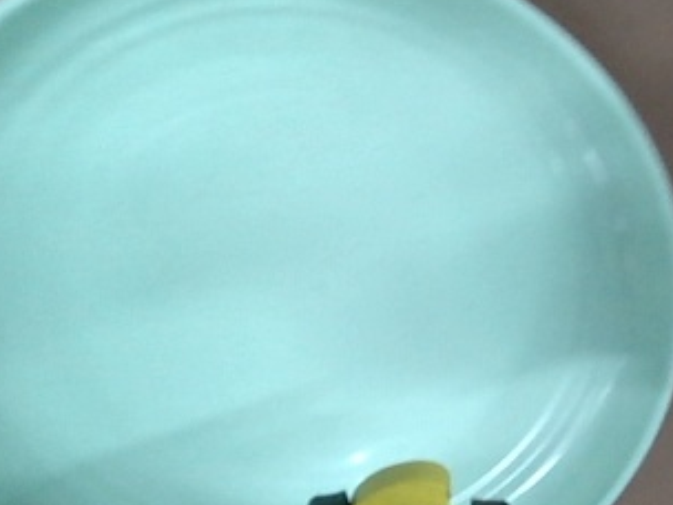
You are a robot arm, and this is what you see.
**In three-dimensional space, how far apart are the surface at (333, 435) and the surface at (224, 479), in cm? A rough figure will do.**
3 centimetres

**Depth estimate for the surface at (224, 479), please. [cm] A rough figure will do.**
25 centimetres

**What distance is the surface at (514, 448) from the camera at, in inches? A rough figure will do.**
9 inches

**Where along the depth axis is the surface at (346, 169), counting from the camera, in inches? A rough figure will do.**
8 inches

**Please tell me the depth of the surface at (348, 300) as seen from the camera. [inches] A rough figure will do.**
9 inches

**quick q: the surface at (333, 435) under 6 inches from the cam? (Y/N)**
N

